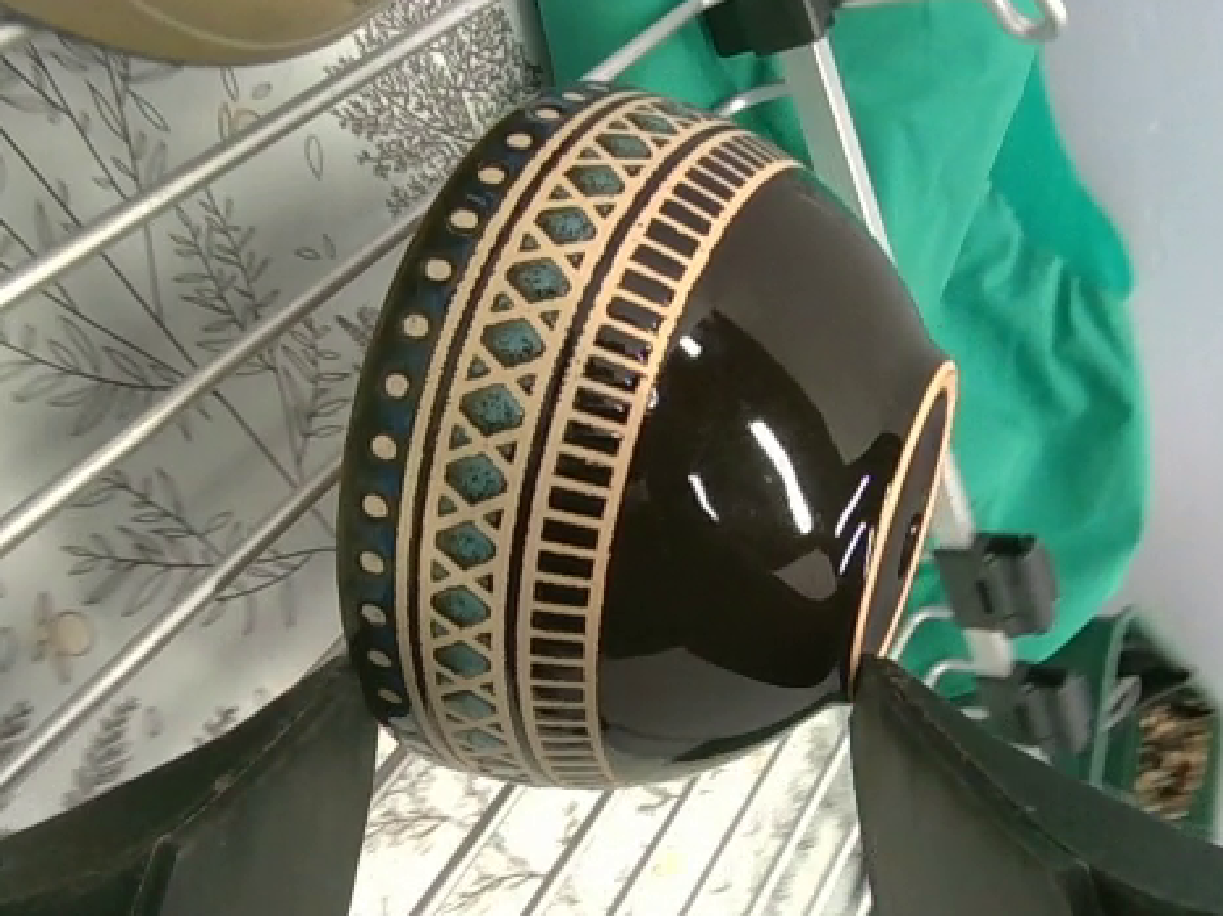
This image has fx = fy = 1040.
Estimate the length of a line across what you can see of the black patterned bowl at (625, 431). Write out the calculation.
True size ≈ 9.2 cm
Edge pixels: (551, 785), (734, 127)
Apparent size = √((734 − 551)² + (785 − 127)²) = 683 px
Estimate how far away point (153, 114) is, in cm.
18.1
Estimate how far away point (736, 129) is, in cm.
14.0
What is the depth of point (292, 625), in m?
0.208
